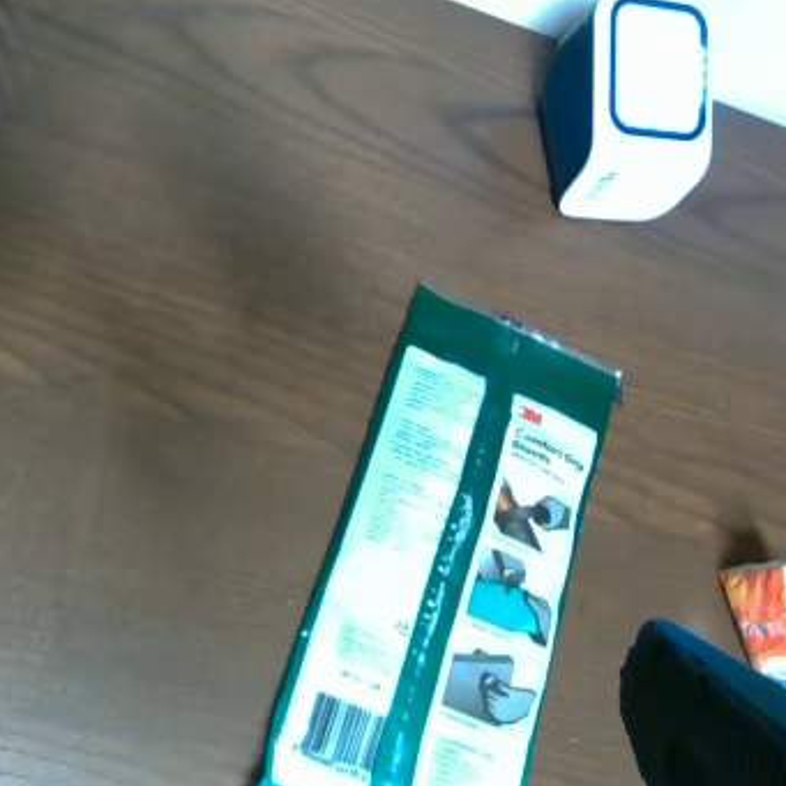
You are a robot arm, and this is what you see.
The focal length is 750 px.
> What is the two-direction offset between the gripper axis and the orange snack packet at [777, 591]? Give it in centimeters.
The in-plane displacement from the gripper axis to the orange snack packet at [777, 591] amounts to 27.1 cm right and 20.8 cm down.
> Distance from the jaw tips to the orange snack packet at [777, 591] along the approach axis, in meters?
Looks like 0.254 m.
